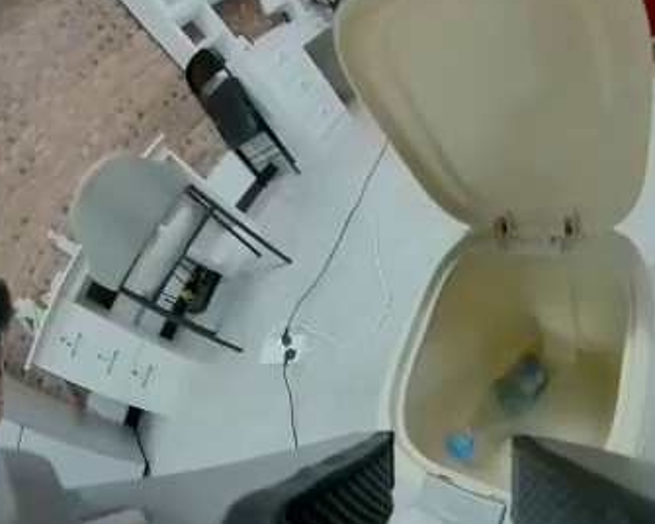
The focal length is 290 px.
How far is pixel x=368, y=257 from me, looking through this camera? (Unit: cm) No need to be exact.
105 centimeters
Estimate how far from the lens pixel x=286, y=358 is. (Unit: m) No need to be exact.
1.04 meters
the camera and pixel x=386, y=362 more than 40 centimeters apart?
yes
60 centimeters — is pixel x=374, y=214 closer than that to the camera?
no
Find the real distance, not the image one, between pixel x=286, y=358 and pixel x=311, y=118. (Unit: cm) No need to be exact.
150 centimeters
